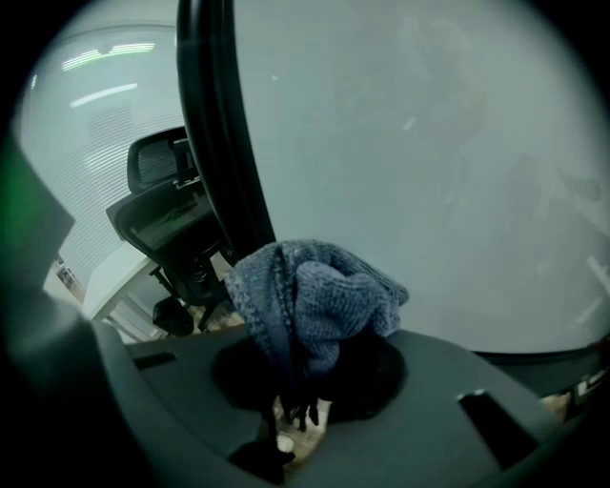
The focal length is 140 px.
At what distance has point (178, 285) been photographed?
61.4cm

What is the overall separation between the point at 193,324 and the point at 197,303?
539 mm

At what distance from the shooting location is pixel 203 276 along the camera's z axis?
64.7 centimetres

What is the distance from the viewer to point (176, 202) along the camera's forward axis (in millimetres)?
471

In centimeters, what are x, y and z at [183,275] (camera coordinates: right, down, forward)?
(-64.1, 16.9, 59.2)

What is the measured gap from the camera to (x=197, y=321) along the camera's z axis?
979 mm

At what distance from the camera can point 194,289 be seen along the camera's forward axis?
2.130 ft

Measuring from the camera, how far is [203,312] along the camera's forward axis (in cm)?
100.8

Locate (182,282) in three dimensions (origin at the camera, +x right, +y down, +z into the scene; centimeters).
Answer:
(-67.4, 21.2, 61.0)

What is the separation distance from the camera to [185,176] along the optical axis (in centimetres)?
33.0

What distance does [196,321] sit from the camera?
976mm

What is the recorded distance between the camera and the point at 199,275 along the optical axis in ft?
2.086

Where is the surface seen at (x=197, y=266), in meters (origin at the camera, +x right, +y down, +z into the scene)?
(-0.556, 0.117, 0.613)
